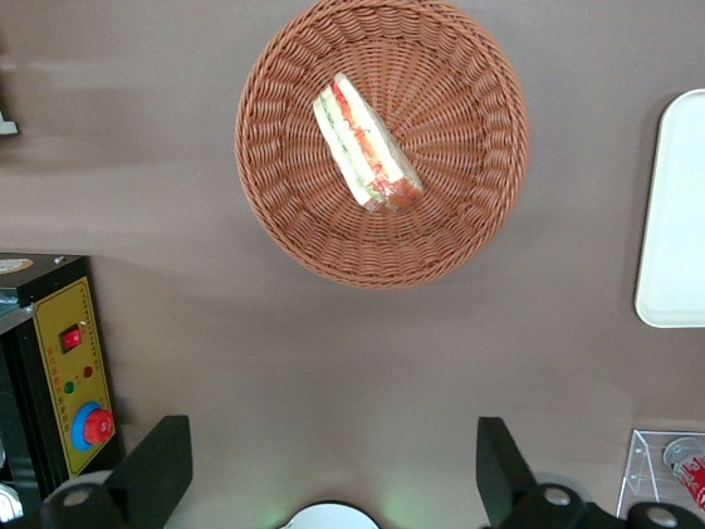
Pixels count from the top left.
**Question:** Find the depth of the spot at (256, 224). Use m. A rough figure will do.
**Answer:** 0.58

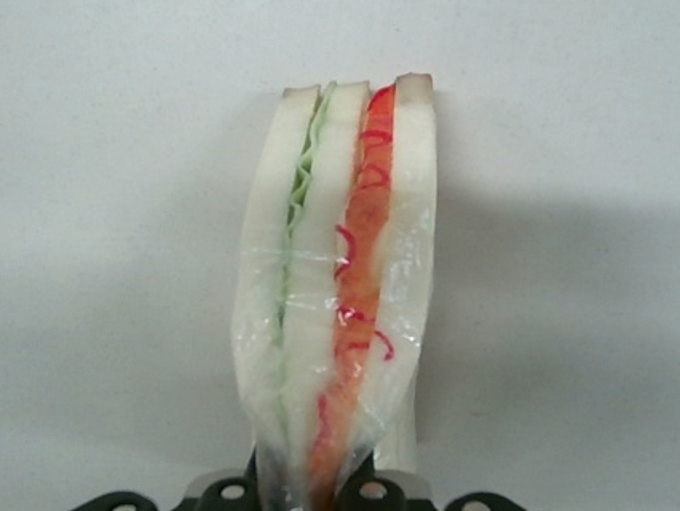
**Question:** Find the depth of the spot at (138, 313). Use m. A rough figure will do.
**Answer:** 0.23

